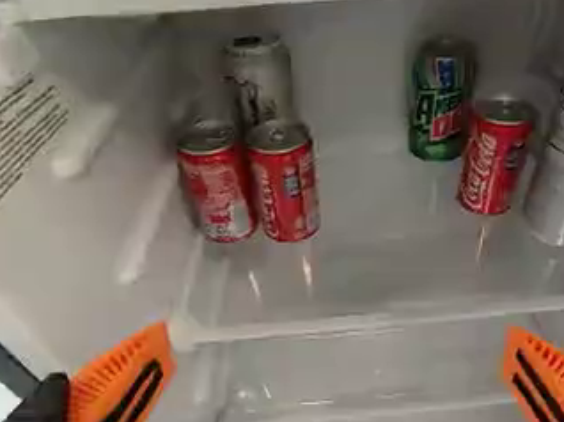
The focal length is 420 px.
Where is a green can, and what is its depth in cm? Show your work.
Pixel: (442, 100)
Opposite edges: (439, 161), (445, 38)
Size in pixels = sqrt((445 - 439)**2 + (161 - 38)**2) = 123 px
Actual size ~ 12.6 cm
Distance from the camera = focal length * actual size / size in pixels = 420 * 12.6 / 123 = 43.0 cm
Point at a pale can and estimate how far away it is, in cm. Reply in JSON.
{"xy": [261, 78], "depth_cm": 37.6}
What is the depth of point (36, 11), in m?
0.183
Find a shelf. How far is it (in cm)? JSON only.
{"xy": [355, 270], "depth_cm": 55.3}
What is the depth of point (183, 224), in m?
0.384
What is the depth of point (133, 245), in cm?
29.4
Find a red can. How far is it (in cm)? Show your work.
Pixel: (495, 156)
Opposite edges: (481, 215), (508, 96)
Size in pixels = sqrt((508 - 481)**2 + (215 - 96)**2) = 122 px
Actual size ~ 11.3 cm
Distance from the camera = focal length * actual size / size in pixels = 420 * 11.3 / 122 = 38.9 cm
